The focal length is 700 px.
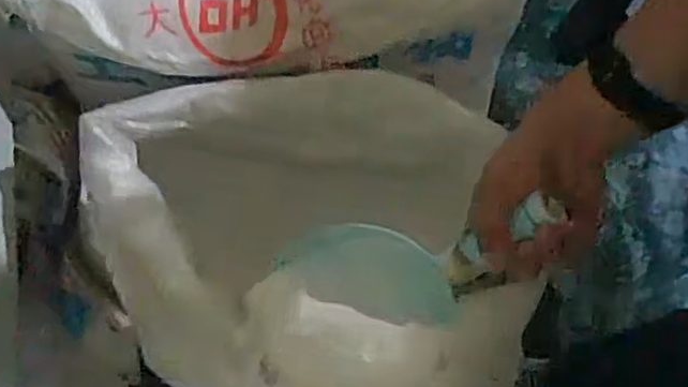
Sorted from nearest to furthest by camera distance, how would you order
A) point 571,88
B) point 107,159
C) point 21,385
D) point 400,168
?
point 571,88 → point 107,159 → point 400,168 → point 21,385

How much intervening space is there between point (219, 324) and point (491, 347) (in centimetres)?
21.5

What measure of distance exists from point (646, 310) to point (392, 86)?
0.981 ft

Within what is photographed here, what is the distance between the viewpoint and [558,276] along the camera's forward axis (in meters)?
0.499

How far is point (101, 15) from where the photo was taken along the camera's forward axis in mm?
600

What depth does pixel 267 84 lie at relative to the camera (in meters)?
0.628

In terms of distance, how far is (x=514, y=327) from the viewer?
1.638ft

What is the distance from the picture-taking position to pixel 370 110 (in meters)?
0.673

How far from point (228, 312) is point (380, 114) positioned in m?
0.238

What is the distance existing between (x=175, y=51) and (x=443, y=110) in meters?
0.256

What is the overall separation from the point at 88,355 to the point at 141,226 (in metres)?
0.354

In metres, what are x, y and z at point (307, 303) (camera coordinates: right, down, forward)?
(-0.028, 0.088, 0.563)

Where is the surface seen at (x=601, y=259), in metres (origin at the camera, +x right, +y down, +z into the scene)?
(0.183, 0.047, 0.493)

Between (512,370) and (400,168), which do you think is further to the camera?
(400,168)

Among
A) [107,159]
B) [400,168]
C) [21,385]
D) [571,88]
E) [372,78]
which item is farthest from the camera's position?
[21,385]

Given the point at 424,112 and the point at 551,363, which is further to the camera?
the point at 424,112

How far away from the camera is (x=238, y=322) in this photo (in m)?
0.574

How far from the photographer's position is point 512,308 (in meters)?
0.502

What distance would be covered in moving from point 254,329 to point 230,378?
4.3cm

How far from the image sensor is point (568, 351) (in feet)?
1.635

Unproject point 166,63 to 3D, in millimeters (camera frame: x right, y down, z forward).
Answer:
(-159, -117, 636)

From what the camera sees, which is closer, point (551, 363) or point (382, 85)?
point (551, 363)

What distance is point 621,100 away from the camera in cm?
46.3
